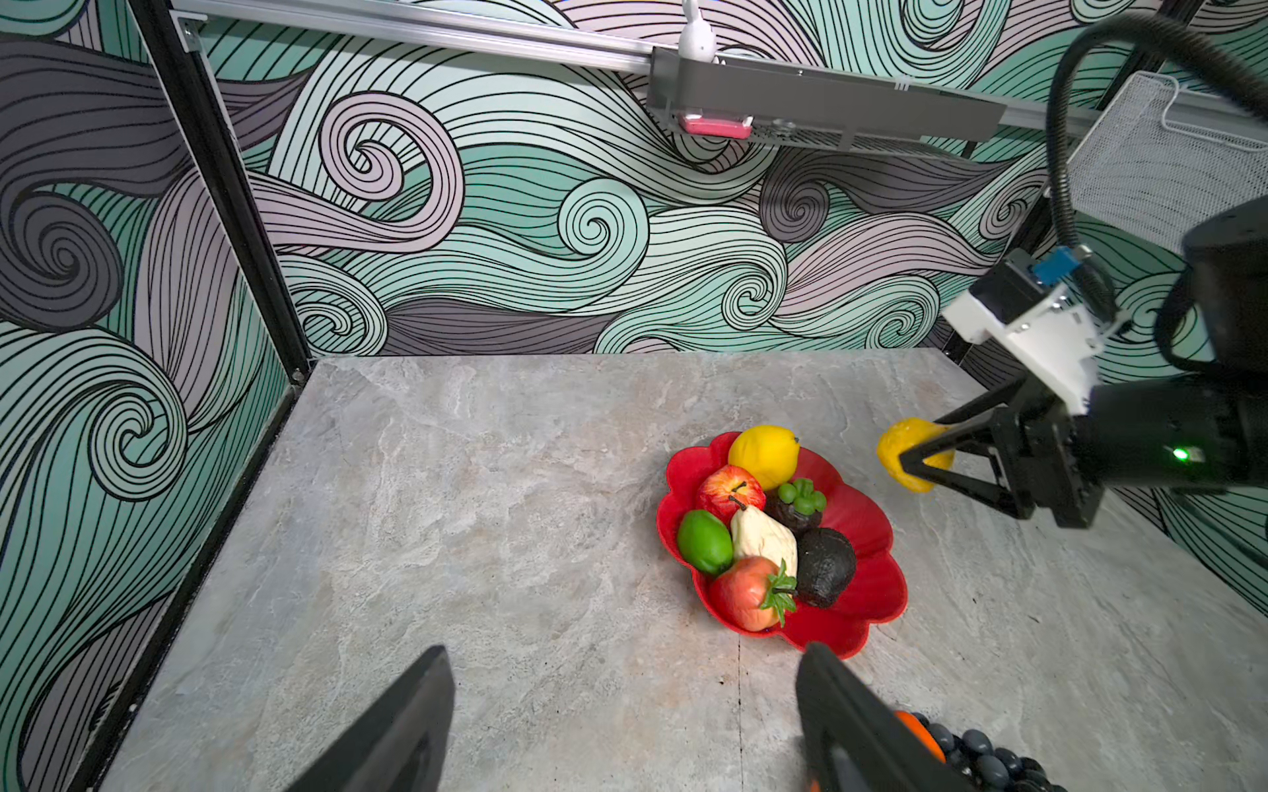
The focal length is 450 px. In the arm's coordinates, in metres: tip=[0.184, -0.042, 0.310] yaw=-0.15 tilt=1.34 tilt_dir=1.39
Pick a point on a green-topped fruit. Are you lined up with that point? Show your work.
Green-topped fruit: pixel (796, 507)
Where the gripper would land if it went straight down: below the picture
Error right in the picture: about 0.220 m
Error up in the picture: about 0.261 m
Picture right, in the arm's axes = (cos(yaw), sin(yaw)) = (cos(-0.15), sin(-0.15)) = (0.989, -0.149)
Picture up, in the arm's axes = (-sin(yaw), cos(yaw)) = (0.149, 0.989)
Move = error right * picture right + error up * picture up = 0.220 * (0.989, -0.149) + 0.261 * (0.149, 0.989) = (0.256, 0.225) m
New position = tip + move = (0.184, -0.042) + (0.256, 0.225) = (0.440, 0.183) m
Length of the move = sqrt(0.256^2 + 0.225^2) = 0.341 m
Lined up (within 0.02 m)? 0.341 >= 0.02, so no
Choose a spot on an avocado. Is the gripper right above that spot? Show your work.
Avocado: pixel (826, 566)
Where the gripper would land if it went straight down: below the picture
Error right in the picture: about 0.230 m
Error up in the picture: about 0.196 m
Picture right, in the arm's axes = (cos(yaw), sin(yaw)) = (cos(-0.15), sin(-0.15)) = (0.989, -0.149)
Picture up, in the arm's axes = (-sin(yaw), cos(yaw)) = (0.149, 0.989)
Move = error right * picture right + error up * picture up = 0.230 * (0.989, -0.149) + 0.196 * (0.149, 0.989) = (0.257, 0.160) m
New position = tip + move = (0.184, -0.042) + (0.257, 0.160) = (0.441, 0.118) m
Length of the move = sqrt(0.257^2 + 0.160^2) = 0.303 m
Lined up (within 0.02 m)? 0.303 >= 0.02, so no
